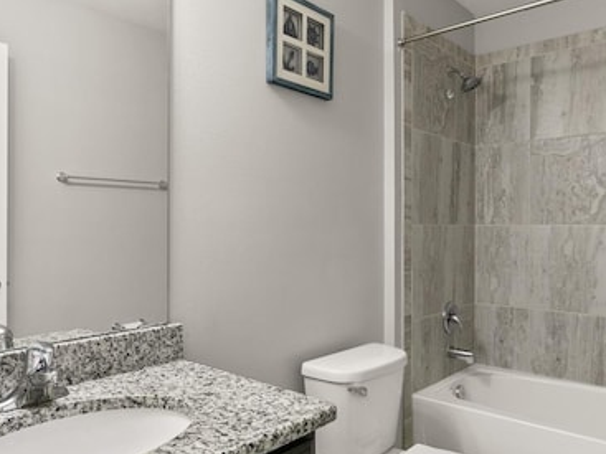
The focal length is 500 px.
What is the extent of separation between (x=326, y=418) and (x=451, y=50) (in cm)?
224

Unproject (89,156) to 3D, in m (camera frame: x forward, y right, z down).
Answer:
(1.28, -0.53, -0.18)

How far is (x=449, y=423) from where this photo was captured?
7.41 ft

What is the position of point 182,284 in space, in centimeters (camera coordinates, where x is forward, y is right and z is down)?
(148, -35, 17)

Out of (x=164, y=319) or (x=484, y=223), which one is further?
(x=484, y=223)

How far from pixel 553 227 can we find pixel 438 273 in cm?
70

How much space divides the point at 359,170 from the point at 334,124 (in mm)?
246

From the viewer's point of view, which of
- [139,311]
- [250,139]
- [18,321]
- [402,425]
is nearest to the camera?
[18,321]

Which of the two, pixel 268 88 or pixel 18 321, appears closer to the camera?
pixel 18 321

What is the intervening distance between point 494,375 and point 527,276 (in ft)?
1.86

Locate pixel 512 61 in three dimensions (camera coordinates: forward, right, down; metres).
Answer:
(2.79, 1.19, -0.93)

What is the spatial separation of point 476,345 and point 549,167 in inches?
43.0

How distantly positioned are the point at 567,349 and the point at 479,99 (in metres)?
1.46

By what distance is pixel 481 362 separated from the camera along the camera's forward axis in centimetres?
290

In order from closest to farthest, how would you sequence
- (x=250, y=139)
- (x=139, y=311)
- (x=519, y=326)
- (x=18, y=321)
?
(x=18, y=321) < (x=139, y=311) < (x=250, y=139) < (x=519, y=326)

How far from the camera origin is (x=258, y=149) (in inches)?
66.6

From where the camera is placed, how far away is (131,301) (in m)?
1.35

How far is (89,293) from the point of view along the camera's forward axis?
1.29m

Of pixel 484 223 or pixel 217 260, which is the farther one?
pixel 484 223

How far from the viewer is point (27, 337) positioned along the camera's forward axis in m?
1.17

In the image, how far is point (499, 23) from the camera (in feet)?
9.29

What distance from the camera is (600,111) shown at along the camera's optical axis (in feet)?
8.22

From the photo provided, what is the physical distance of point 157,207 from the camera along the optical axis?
1408mm
